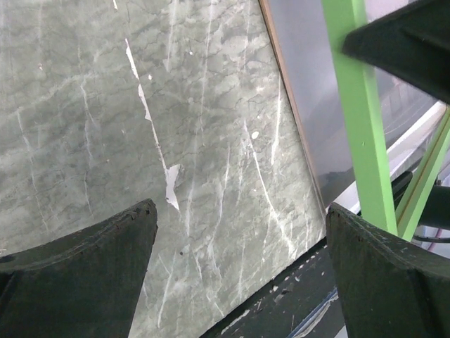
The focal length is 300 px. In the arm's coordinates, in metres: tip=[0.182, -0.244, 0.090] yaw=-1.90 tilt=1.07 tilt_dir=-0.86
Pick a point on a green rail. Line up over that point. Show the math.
Green rail: at (363, 120)
Spot straight below the gripper: (165, 193)
Offset right in the picture ≈ 0.107 m
Offset up in the picture ≈ 0.052 m
Picture right, in the arm's axes = (cos(yaw), sin(yaw)) = (cos(-1.90), sin(-1.90)) = (-0.323, -0.946)
Picture up, in the arm's axes = (-sin(yaw), cos(yaw)) = (0.946, -0.323)
Move = offset right × picture right + offset up × picture up = 0.107 × (-0.323, -0.946) + 0.052 × (0.946, -0.323) = (0.015, -0.118) m
New position = tip + move = (0.182, -0.244) + (0.015, -0.118) = (0.197, -0.362) m
Distance to move = √(0.015² + (-0.118)²) = 0.119 m
Lined up to begin with (within 0.02 m)? 0.119 ≥ 0.02, so no
